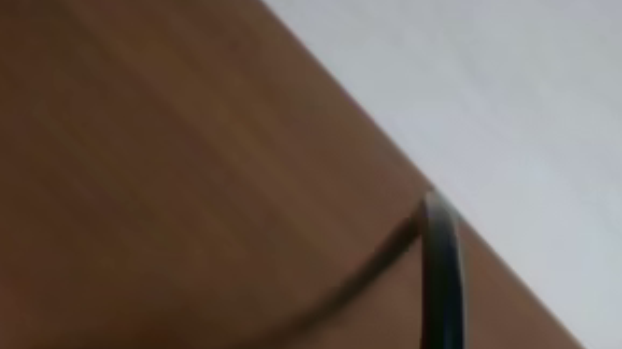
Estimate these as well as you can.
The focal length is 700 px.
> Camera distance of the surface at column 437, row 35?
57.8 cm
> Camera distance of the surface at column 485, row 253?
68.0 cm
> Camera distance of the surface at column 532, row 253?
67.3 cm
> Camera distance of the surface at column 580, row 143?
57.4 cm
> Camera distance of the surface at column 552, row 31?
52.8 cm
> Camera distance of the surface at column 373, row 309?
57.3 cm
